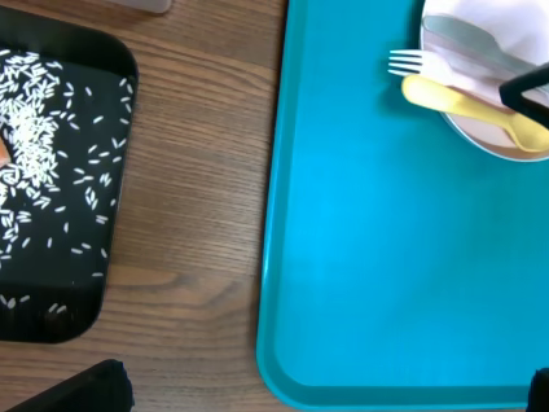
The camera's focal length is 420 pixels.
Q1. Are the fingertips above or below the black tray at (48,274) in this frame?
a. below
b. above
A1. a.

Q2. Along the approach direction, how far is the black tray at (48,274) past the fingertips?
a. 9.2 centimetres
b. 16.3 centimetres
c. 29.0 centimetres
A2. b.

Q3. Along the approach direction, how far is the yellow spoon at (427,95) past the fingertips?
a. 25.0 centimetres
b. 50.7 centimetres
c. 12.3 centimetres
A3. a.

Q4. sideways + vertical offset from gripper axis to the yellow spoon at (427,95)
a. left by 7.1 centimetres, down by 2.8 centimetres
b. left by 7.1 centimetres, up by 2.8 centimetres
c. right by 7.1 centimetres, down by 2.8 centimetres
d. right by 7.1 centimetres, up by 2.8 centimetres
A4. d.

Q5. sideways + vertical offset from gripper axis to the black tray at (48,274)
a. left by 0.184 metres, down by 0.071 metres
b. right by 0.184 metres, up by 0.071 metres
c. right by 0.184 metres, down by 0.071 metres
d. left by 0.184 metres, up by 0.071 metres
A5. a.

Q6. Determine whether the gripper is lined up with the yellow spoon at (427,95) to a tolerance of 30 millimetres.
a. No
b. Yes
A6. a.

